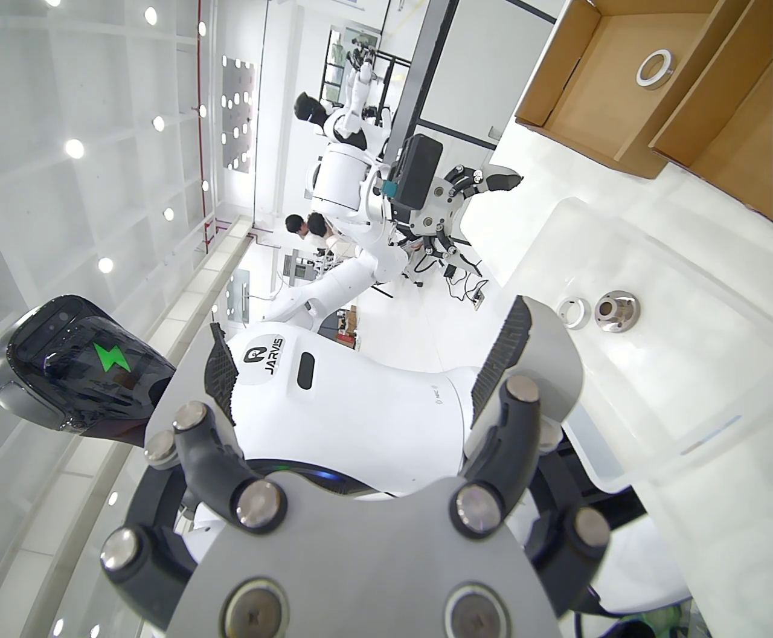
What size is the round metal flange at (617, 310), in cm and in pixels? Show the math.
Real span ≈ 5.5 cm
Edge pixels: (617, 290), (617, 333)
Apparent span = 333 − 290 = 43 px
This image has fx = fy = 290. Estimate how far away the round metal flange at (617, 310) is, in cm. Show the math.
Distance = focal length × real span ÷ apparent span = 290 × 5.5 ÷ 43 = 37.1 cm
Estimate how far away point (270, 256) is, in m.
5.853
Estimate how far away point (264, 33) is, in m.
4.225
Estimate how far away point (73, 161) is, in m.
2.828
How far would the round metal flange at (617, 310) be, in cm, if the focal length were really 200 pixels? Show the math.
Distance = focal length × real span ÷ apparent span = 200 × 5.5 ÷ 43 = 25.6 cm
